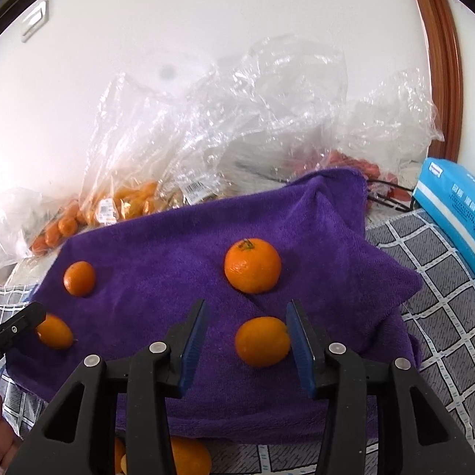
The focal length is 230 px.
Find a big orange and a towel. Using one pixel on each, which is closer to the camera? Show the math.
Big orange: at (252, 261), depth ≈ 16.2 cm
Towel: at (160, 261), depth ≈ 22.6 cm
Depths: 16.2 < 22.6
Closer: big orange
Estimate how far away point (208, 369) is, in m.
0.14
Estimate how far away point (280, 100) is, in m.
0.18
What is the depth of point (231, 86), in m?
0.17
